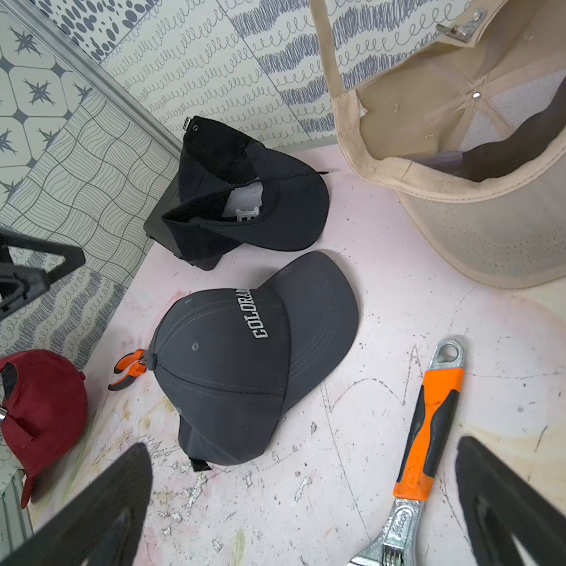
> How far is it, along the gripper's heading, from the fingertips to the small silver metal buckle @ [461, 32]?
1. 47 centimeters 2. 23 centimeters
2
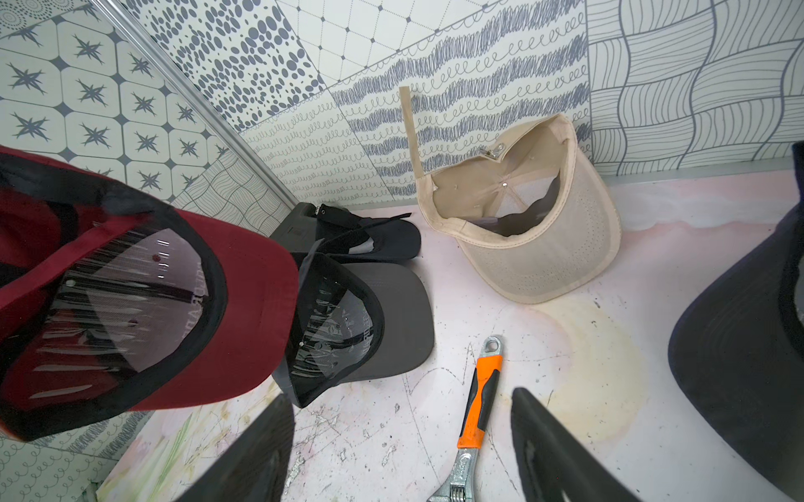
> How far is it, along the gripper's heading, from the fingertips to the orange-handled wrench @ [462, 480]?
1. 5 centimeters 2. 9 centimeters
2
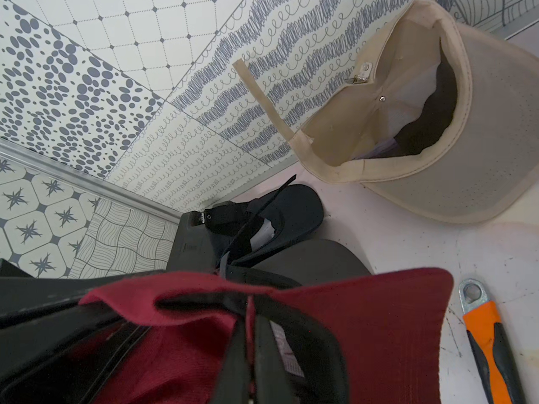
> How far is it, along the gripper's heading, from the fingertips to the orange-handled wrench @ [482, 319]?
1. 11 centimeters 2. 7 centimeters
1
